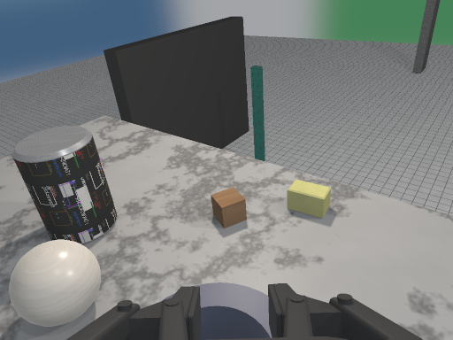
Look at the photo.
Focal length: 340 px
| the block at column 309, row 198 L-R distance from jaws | right 8.3 cm |
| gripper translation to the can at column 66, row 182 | left 15.6 cm, up 2.6 cm and forward 19.5 cm |
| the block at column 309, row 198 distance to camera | 36.2 cm |
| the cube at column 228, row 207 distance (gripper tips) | 22.8 cm |
